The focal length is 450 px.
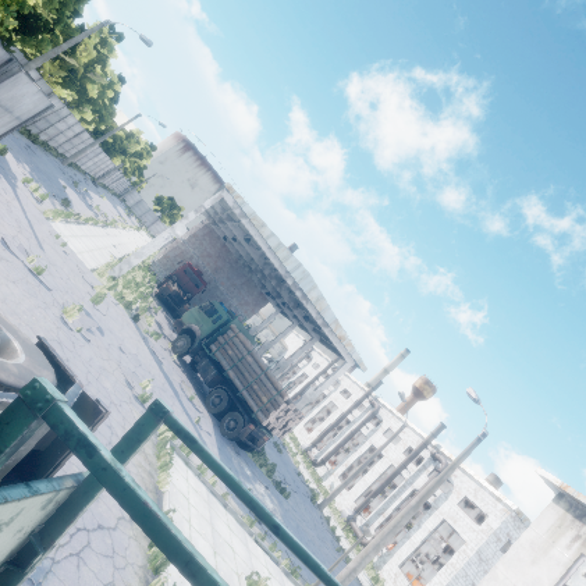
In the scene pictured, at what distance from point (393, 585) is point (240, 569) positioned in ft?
95.5

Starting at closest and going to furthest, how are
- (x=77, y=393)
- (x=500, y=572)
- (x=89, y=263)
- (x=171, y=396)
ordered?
(x=77, y=393)
(x=500, y=572)
(x=171, y=396)
(x=89, y=263)

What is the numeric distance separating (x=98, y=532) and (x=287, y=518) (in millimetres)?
16359

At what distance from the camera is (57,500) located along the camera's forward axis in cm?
304

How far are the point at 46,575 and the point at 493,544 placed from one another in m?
36.3

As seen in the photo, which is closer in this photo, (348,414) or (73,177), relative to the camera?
(73,177)

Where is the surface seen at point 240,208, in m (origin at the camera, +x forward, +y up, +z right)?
(25.58, 5.04, -3.01)

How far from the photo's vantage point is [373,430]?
52553 mm

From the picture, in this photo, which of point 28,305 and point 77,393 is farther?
point 28,305

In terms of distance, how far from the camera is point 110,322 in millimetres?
18620

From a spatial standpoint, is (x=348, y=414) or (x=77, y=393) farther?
(x=348, y=414)

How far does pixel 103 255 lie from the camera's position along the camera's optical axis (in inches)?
1107

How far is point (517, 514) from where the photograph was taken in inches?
1359

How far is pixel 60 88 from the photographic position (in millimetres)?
34963

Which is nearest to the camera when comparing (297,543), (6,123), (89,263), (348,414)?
(297,543)

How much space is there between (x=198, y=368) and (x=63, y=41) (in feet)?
82.7

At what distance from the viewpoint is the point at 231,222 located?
3245 cm

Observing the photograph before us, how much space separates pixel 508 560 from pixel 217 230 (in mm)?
37758

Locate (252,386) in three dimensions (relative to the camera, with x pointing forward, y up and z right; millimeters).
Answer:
(23274, -4556, -1968)

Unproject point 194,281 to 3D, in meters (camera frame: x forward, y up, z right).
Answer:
(45.90, 1.39, -9.94)

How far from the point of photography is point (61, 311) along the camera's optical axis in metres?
14.3

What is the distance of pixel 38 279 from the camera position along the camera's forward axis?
14.4 metres

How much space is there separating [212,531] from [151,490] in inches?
109
